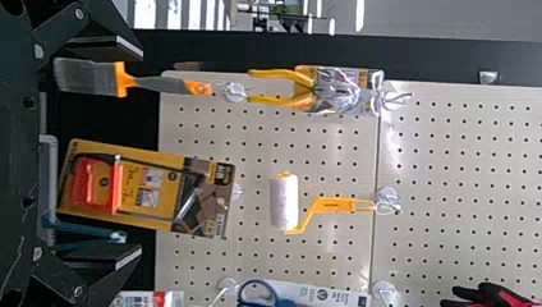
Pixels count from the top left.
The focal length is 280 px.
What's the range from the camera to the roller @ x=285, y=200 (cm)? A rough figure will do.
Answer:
40 cm
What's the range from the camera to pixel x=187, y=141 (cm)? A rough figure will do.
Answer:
50 cm
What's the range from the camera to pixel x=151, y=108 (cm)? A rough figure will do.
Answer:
53 cm
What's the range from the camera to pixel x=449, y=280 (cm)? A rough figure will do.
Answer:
51 cm
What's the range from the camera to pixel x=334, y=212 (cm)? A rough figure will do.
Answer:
51 cm
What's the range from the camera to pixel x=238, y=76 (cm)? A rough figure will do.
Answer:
51 cm
